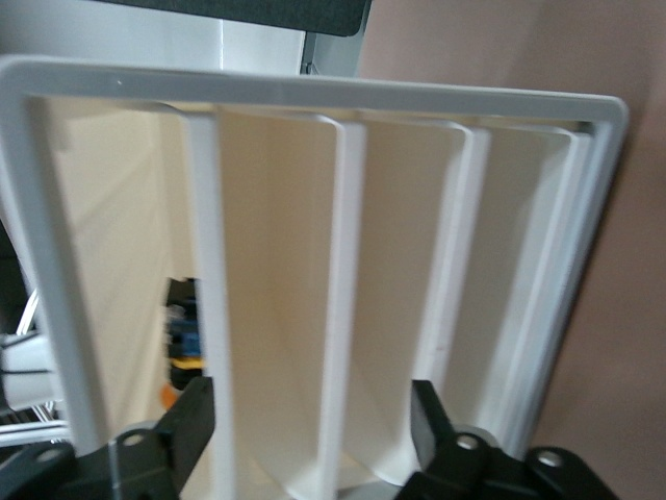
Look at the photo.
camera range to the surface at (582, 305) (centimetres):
25.3
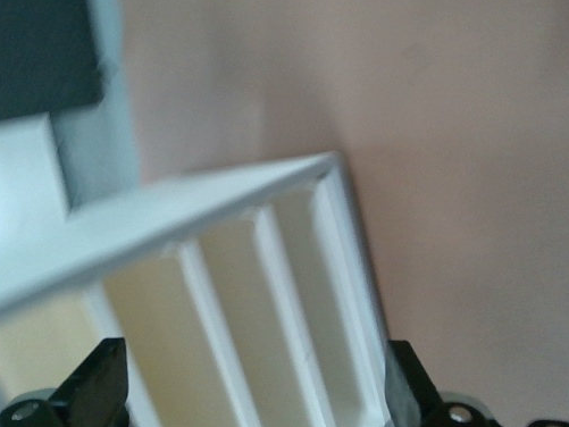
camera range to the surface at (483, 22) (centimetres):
26.1
